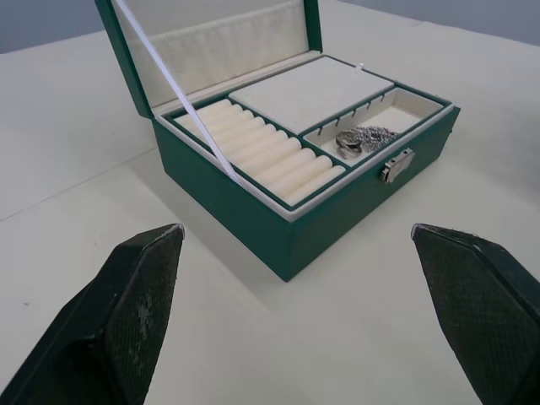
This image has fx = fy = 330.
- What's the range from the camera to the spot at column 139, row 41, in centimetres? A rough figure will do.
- 25 centimetres.
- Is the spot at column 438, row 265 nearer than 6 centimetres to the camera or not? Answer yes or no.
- No.
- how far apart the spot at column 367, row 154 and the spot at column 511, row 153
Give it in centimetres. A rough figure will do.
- 20 centimetres.
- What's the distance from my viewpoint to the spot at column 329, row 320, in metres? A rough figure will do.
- 0.21 metres.
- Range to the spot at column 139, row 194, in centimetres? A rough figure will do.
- 29 centimetres.
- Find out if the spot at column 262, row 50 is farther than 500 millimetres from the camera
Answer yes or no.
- No.
